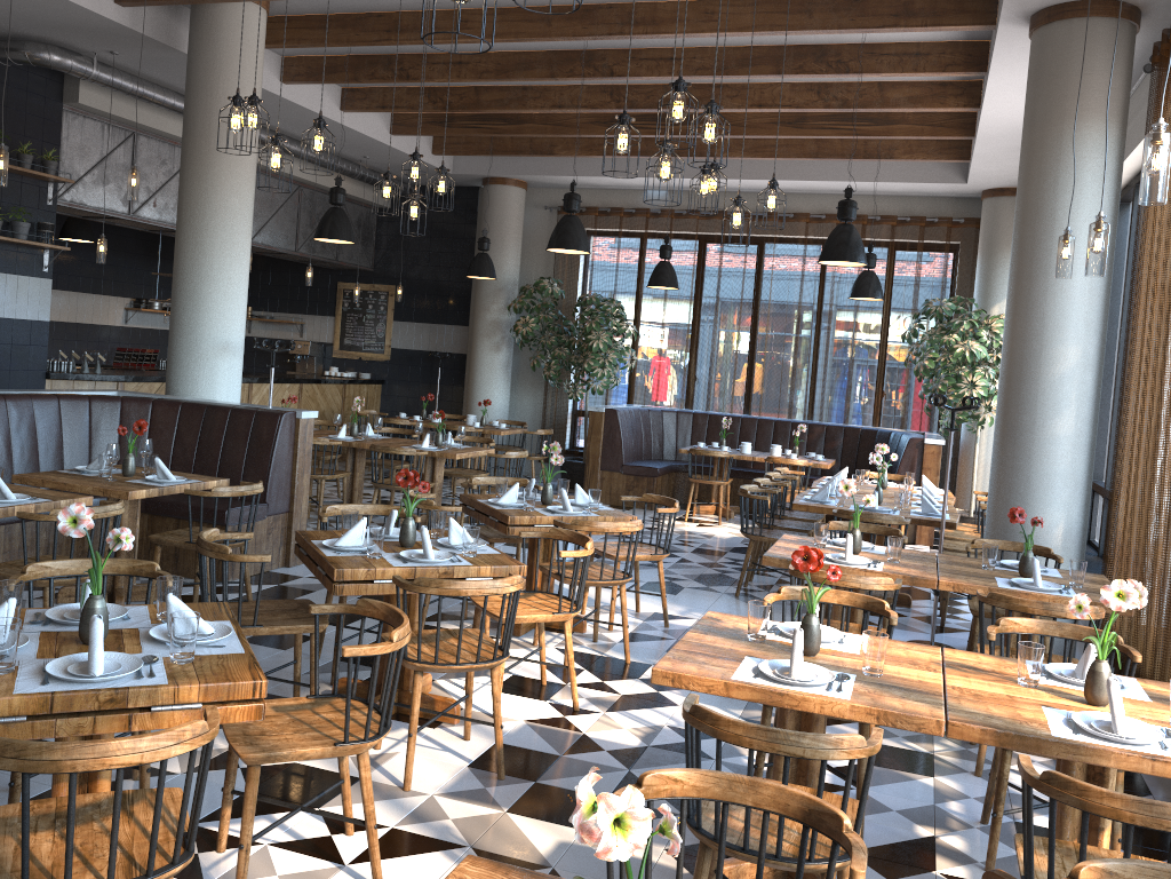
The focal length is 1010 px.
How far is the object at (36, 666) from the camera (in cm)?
265.8
